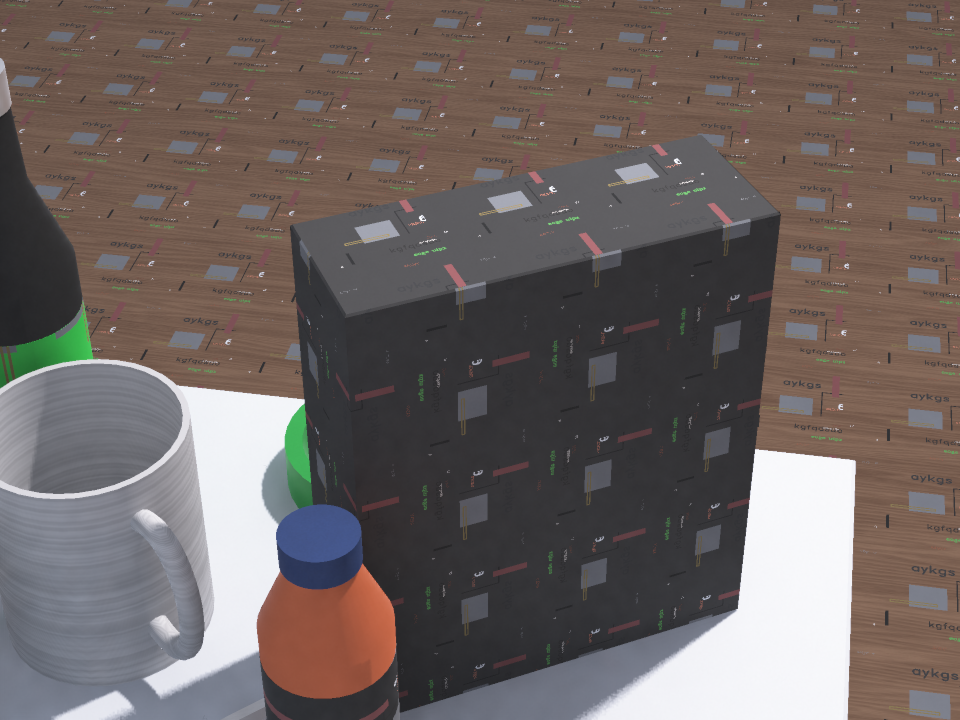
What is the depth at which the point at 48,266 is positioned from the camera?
0.771 meters

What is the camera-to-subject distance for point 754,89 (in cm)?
291.7

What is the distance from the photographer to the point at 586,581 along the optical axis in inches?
29.95

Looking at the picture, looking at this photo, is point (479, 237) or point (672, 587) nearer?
point (479, 237)

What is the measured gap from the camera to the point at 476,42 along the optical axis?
3052 millimetres

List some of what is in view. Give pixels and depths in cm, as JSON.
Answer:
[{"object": "mug", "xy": [107, 539], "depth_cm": 72.9}, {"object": "bottle", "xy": [326, 625], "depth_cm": 64.5}]

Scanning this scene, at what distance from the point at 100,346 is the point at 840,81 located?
128.2 centimetres

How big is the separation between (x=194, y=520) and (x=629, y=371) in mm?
199

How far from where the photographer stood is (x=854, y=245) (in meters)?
2.557

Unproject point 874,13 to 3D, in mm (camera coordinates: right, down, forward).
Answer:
(674, -592, 3127)

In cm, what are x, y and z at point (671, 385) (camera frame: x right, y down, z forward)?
(7.5, 1.0, 71.4)

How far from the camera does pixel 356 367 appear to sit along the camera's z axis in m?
0.649

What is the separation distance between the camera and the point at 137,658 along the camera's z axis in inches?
30.41

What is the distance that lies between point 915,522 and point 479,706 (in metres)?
1.425

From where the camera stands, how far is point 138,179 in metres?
2.711

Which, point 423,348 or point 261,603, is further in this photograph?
point 261,603

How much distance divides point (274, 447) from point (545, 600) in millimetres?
202

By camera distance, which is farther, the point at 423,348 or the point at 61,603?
the point at 61,603
